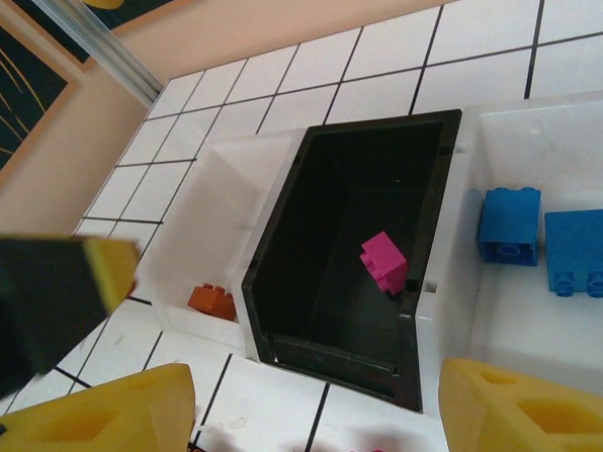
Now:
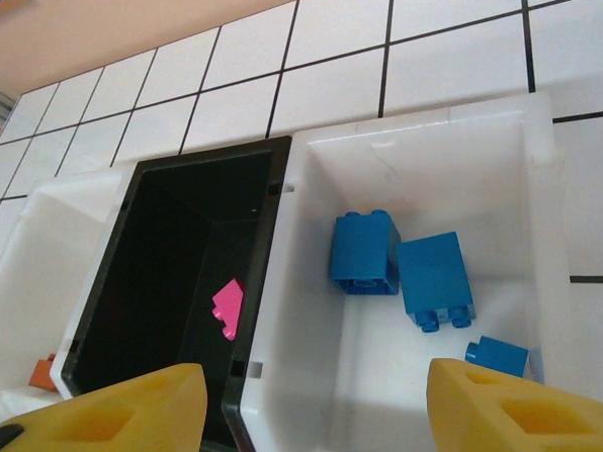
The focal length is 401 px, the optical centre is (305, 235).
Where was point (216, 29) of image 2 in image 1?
[357, 29]
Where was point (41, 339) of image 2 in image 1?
[197, 271]
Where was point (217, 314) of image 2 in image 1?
[364, 259]
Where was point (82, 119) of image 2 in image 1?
[226, 101]
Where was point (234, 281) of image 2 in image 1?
[383, 233]
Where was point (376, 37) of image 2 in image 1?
[524, 39]
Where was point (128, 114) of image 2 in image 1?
[271, 98]
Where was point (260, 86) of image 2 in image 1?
[401, 79]
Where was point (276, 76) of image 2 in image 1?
[418, 71]
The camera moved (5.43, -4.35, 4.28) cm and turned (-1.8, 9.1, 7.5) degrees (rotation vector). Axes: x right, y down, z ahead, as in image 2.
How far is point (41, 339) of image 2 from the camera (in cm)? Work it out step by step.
Match in image 1: (197, 271)
Lens distortion: small
Corrected for the turn = (197, 271) rotated by (1.8, -9.1, -7.5) degrees = (131, 279)
Parallax in x = 131 − 41 = 90 px
Pixels from centre = 131 − 305 = -174 px
Depth = (focal length × move right − pixels from centre × move ahead) / parallax = (401 × 5.43 − (-174) × 4.28) / 90 = (2177.43 − (-744.72)) / 90 = 2922.15 / 90 = 32.5 cm
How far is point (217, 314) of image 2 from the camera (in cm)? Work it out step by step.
Match in image 1: (364, 259)
Lens distortion: small
Corrected for the turn = (364, 259) rotated by (1.8, -9.1, -7.5) degrees = (302, 243)
Parallax in x = 302 − 217 = 85 px
Pixels from centre = 302 − 305 = -3 px
Depth = (focal length × move right − pixels from centre × move ahead) / parallax = (401 × 5.43 − (-3) × 4.28) / 85 = (2177.43 − (-12.84)) / 85 = 2190.27 / 85 = 25.8 cm
